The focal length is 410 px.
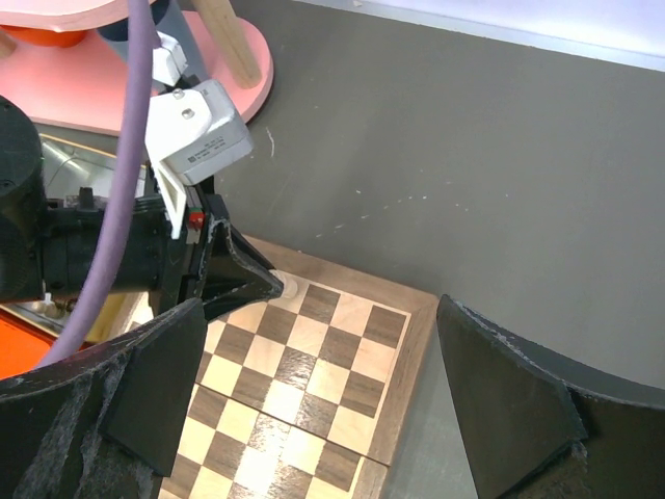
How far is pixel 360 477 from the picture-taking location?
319 mm

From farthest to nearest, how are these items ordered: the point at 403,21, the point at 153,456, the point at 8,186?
the point at 403,21 → the point at 8,186 → the point at 153,456

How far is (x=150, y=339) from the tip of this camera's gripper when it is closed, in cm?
6.3

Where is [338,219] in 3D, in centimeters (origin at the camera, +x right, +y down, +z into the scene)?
(0.6, -3.4, 41.8)

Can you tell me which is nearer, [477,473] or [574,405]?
[574,405]

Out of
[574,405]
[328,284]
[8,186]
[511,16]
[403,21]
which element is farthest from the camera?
[403,21]

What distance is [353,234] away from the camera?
0.411 m

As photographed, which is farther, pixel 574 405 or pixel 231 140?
pixel 231 140

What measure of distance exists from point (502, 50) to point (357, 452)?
0.441m

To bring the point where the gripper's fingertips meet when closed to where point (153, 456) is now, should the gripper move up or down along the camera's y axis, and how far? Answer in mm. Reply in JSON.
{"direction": "down", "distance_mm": 32}

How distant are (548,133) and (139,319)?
0.447m

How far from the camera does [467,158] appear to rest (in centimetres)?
41.7

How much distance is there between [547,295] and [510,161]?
13.9 centimetres

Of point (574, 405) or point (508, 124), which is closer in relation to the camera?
point (574, 405)

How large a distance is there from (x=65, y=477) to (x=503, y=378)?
0.294 ft

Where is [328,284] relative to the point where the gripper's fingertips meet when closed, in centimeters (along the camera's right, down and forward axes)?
(0.1, 0.8, 22.4)

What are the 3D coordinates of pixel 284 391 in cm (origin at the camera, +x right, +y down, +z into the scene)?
(-4.1, 11.9, 34.9)

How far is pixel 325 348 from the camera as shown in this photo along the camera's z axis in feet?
1.165

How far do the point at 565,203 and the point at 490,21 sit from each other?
0.236 meters

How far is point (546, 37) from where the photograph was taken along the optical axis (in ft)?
1.465

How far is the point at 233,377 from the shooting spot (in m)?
0.360

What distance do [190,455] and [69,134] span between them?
1.376 ft

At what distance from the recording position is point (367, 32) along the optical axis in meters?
0.489

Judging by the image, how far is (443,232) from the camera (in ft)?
1.302

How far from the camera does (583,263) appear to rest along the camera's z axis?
0.367 meters

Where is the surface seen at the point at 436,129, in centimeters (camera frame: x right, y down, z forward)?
(11.2, -13.2, 43.3)

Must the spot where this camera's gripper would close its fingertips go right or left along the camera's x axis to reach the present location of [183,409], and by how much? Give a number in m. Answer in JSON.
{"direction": "left", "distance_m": 0.042}
